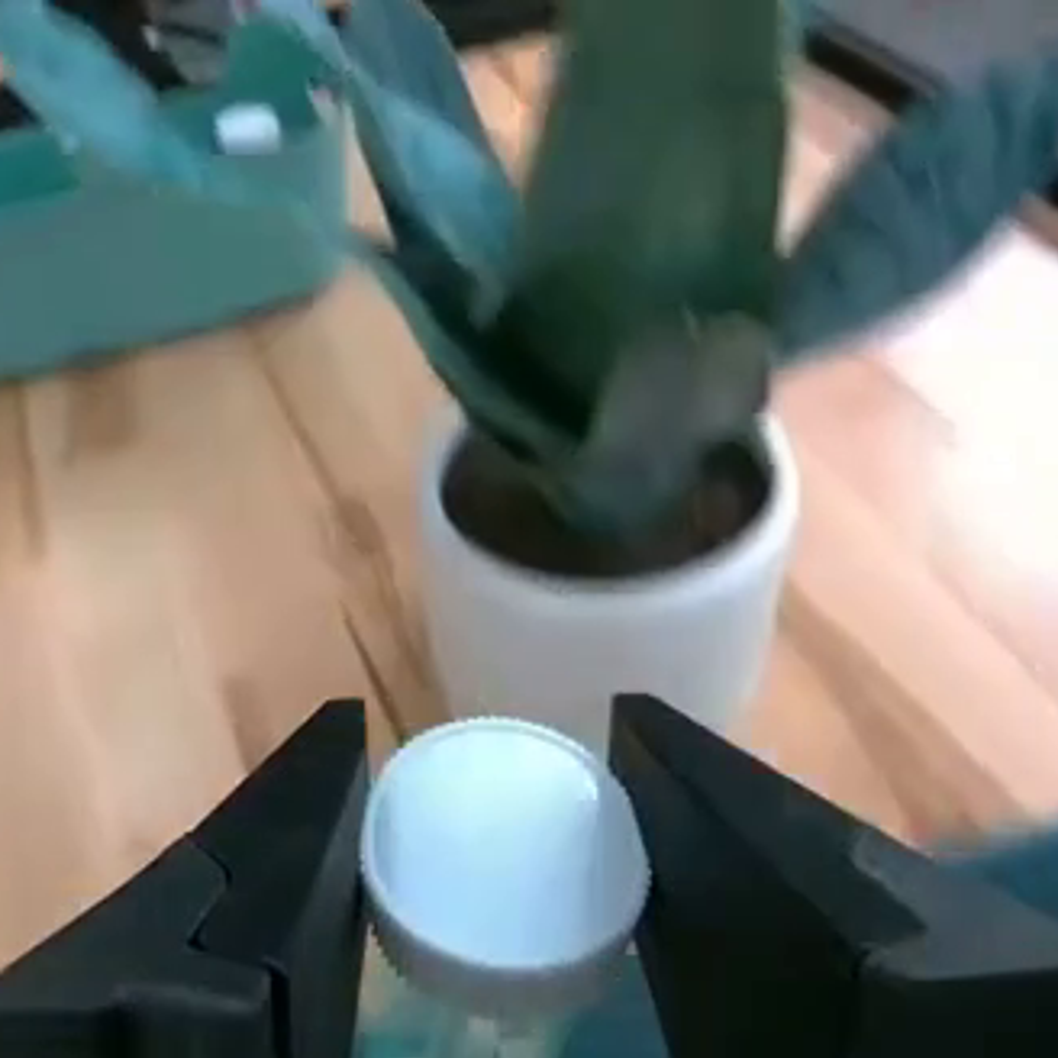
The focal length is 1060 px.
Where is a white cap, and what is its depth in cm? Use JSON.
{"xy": [504, 875], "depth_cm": 8.9}
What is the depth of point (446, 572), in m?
0.264
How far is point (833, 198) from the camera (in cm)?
20.8
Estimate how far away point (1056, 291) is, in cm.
41.7
